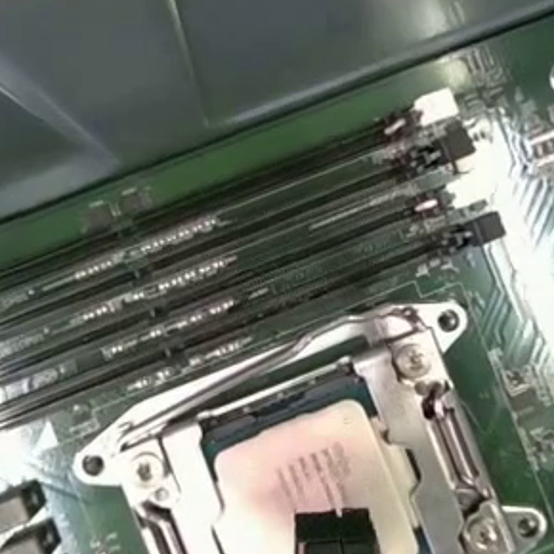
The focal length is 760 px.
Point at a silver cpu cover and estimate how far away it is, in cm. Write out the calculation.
Position in the image: (362, 430)
Endpoints: (148, 546), (467, 423)
Size in pixels = sqrt((467 - 148)**2 + (546 - 423)**2) = 342 px
Real size ~ 8.2 cm
Depth = focal length * real size / size in pixels = 760 * 8.2 / 342 = 18.2 cm
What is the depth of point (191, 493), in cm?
17.9
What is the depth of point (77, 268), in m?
0.184
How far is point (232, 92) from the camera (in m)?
0.155
